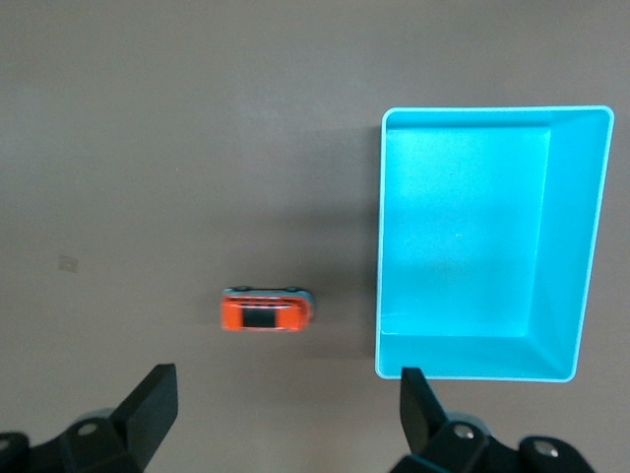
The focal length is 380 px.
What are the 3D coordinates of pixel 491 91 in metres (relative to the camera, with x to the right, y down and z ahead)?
(0.226, -0.190, 0.490)

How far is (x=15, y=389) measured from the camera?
2.023 ft

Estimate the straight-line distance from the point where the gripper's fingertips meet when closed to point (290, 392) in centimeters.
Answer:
46.2

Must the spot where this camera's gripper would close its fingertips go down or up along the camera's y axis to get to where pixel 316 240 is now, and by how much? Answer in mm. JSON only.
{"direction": "up", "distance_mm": 56}

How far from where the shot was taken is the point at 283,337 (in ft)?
1.88

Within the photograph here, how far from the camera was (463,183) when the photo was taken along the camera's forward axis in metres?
0.51

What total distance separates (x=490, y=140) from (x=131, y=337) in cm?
59.6

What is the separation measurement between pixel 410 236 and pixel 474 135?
157mm

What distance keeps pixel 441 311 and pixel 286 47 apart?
1.381 feet

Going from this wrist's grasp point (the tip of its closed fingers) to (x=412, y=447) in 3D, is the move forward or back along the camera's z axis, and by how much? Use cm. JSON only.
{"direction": "back", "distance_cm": 3.6}

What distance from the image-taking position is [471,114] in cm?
42.5

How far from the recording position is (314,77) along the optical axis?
19.66 inches

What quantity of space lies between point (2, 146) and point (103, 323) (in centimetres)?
29.3

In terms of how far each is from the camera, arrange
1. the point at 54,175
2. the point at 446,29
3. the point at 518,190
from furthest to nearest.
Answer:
the point at 54,175
the point at 518,190
the point at 446,29

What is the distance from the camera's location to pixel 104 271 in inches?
22.39

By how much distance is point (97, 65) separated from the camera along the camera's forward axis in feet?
1.68

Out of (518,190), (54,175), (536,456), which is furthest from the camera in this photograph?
(54,175)

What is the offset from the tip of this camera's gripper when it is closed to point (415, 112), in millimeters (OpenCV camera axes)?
(118, -197, 252)

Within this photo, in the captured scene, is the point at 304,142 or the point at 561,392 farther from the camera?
the point at 561,392

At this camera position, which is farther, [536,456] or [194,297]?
[194,297]

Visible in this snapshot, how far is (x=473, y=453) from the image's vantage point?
0.315 ft

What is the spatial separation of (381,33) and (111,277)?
514 mm

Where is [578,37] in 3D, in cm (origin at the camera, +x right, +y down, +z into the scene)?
(32.6, -25.0, 47.2)

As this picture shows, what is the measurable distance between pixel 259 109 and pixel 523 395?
0.57 metres

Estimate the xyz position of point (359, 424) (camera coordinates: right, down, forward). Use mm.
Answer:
(66, 290, 592)

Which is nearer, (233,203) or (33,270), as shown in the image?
(233,203)

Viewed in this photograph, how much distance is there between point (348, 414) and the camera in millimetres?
589
